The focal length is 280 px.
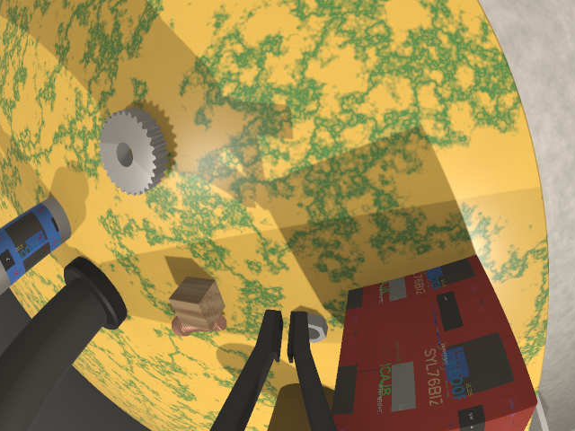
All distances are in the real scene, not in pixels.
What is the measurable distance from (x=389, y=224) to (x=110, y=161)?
17.5 centimetres

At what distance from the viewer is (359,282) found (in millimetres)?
161

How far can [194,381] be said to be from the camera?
29.9cm

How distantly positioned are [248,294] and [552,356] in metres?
1.981

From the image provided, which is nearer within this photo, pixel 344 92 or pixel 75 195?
pixel 344 92

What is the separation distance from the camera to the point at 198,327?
184 mm

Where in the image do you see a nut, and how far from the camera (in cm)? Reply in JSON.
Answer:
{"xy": [318, 325], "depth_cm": 17.5}

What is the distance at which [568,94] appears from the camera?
20.30 inches

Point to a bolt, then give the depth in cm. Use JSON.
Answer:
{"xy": [186, 329], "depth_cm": 21.2}

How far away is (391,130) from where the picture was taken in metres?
0.118

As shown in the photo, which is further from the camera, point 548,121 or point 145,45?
point 548,121

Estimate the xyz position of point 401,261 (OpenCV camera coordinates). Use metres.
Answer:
(0.064, 0.026, 0.148)

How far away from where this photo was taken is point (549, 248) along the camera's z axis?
0.759m

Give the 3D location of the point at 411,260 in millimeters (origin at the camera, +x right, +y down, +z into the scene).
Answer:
(69, 26, 146)

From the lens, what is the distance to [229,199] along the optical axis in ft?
0.521

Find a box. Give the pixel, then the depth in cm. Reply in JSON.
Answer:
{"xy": [431, 356], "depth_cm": 9.6}

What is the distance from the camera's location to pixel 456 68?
0.096m

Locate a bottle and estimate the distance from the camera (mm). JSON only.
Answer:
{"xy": [19, 250], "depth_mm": 167}

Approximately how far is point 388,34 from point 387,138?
0.162ft

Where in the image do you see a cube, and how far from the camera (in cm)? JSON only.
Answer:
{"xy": [198, 303], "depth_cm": 17.2}

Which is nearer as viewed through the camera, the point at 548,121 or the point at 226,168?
the point at 226,168

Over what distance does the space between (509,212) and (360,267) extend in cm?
9.2

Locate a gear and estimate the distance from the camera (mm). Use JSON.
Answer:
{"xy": [142, 146], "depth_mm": 144}
